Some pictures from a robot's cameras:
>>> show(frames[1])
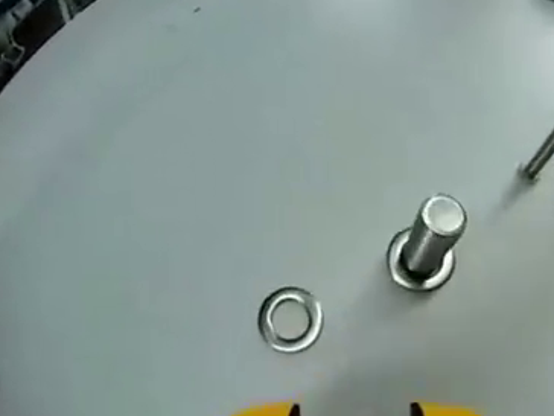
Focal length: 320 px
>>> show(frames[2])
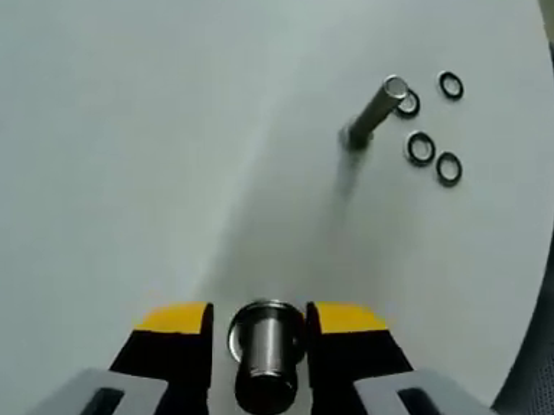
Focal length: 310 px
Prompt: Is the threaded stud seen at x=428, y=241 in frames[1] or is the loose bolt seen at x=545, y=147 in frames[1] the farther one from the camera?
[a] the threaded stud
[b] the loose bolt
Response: b

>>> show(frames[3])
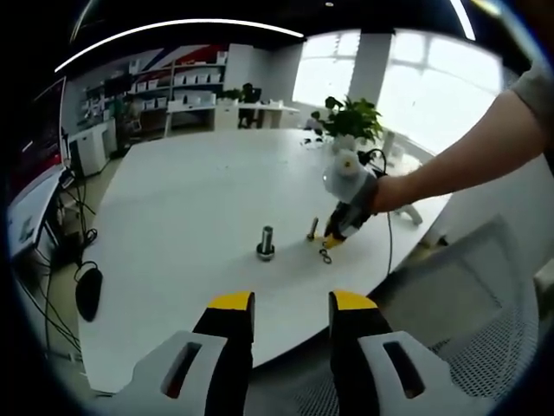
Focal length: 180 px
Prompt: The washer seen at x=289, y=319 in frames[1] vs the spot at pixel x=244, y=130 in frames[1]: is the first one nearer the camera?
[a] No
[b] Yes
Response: b

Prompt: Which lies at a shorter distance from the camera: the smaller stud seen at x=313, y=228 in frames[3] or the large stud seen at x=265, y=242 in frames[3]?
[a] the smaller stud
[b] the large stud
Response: b

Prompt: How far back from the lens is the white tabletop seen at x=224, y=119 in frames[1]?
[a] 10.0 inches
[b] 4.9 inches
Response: a

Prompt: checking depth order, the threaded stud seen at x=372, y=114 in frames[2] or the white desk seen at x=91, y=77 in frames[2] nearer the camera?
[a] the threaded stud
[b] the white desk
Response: a

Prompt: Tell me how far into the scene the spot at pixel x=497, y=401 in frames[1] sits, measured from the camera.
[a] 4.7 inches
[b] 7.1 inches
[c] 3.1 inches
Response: a

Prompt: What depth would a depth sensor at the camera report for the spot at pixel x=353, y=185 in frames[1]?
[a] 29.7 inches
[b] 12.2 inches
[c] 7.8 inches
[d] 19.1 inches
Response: c

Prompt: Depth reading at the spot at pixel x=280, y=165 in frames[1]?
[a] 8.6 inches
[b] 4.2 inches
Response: a

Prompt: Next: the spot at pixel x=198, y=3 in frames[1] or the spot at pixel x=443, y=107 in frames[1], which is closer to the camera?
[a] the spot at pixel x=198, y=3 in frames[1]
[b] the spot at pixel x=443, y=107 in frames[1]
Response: b

